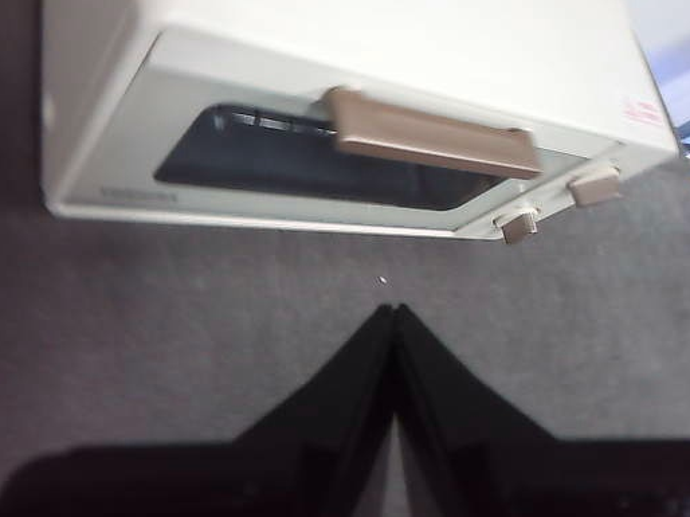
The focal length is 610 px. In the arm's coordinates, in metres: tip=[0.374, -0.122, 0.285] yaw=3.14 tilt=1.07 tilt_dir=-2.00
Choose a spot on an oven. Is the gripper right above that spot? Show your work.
Oven: pixel (357, 27)
Spot straight below the gripper: (69, 496)
Error right in the image ≈ 0.028 m
Error up in the image ≈ 0.170 m
Image right, in the arm's axes = (cos(yaw), sin(yaw)) = (cos(3.14), sin(3.14)) = (-1.000, 0.002)
Image up, in the arm's axes = (-sin(yaw), cos(yaw)) = (-0.002, -1.000)
Move = error right × image right + error up × image up = 0.028 × (-1.000, 0.002) + 0.170 × (-0.002, -1.000) = (-0.028, -0.170) m
New position = tip + move = (0.374, -0.122) + (-0.028, -0.170) = (0.346, -0.292) m
Distance to move = √((-0.028)² + (-0.170)²) = 0.172 m
Lined up (within 0.02 m)? 0.172 ≥ 0.02, so no
